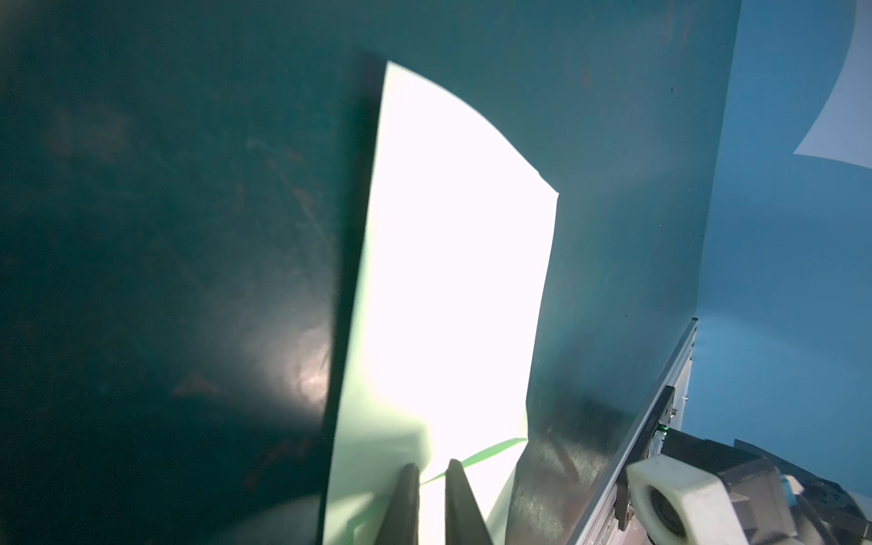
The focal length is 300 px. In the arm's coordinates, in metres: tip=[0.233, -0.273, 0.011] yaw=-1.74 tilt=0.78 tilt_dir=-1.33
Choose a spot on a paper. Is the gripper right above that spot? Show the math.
Paper: at (461, 212)
Spot straight below the gripper: (421, 458)
Offset right in the image ≈ 0.014 m
Offset up in the image ≈ 0.071 m
Image right, in the arm's axes = (cos(yaw), sin(yaw)) = (cos(-1.74), sin(-1.74)) = (-0.168, -0.986)
Image up, in the arm's axes = (-sin(yaw), cos(yaw)) = (0.986, -0.168)
Move = offset right × image right + offset up × image up = 0.014 × (-0.168, -0.986) + 0.071 × (0.986, -0.168) = (0.068, -0.026) m
New position = tip + move = (0.233, -0.273) + (0.068, -0.026) = (0.301, -0.299) m
Distance to move = √(0.068² + (-0.026)²) = 0.073 m
Lined up (within 0.02 m)? 0.073 ≥ 0.02, so no
